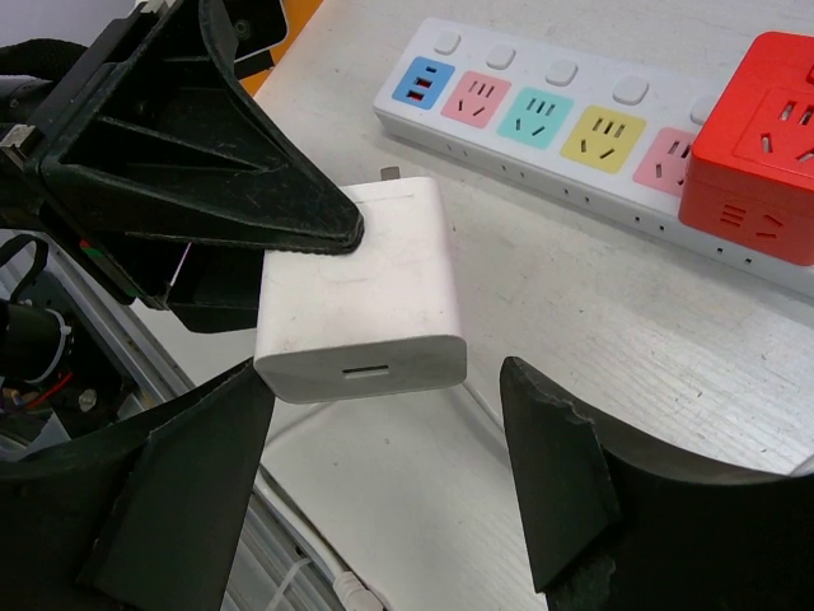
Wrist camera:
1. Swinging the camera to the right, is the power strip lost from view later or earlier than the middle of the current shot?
Later.
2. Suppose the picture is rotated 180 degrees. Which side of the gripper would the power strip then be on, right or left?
Left.
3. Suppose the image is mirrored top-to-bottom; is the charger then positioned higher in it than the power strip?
Yes.
